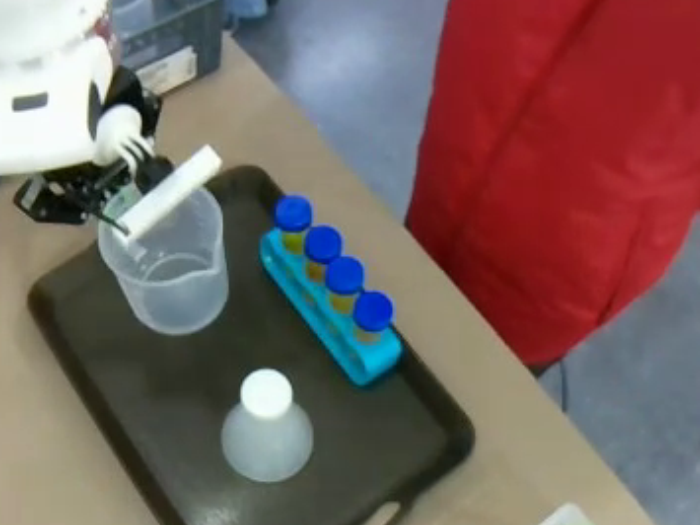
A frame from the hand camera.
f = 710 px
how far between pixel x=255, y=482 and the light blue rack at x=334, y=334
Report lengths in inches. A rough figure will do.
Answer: 6 in
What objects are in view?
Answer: Beaker, capped flask, tubes with blue caps, blue rack, dark tray, table, white robot gripper, white bar, red garment, grey bin
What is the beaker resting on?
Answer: The dark tray
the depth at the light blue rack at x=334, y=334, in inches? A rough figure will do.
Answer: 26 in
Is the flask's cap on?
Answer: Yes, the flask has its white cap on.
